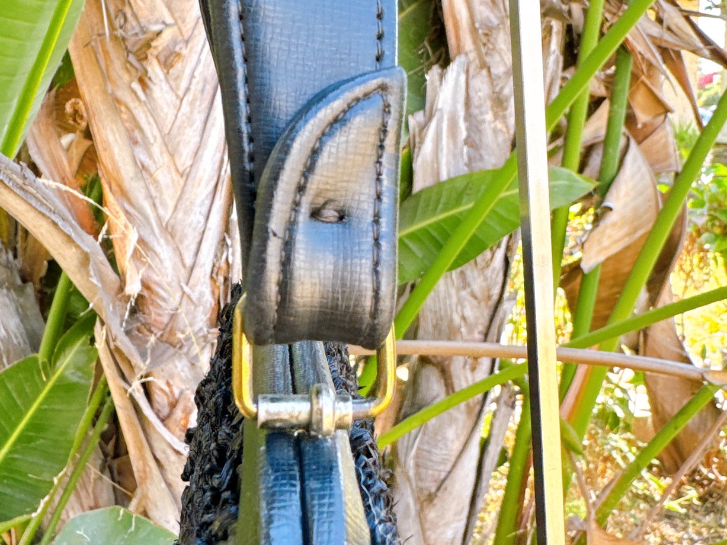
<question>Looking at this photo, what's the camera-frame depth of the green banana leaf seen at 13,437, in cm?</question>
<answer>around 82.9 cm</answer>
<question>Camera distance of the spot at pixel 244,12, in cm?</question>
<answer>around 25.5 cm</answer>
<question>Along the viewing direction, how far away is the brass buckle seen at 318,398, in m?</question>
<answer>around 0.256 m</answer>
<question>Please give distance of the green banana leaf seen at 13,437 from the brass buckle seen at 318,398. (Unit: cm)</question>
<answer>around 61.9 cm</answer>
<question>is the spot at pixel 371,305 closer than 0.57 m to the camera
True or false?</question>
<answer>true</answer>
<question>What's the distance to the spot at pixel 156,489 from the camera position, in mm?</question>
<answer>around 762 mm</answer>
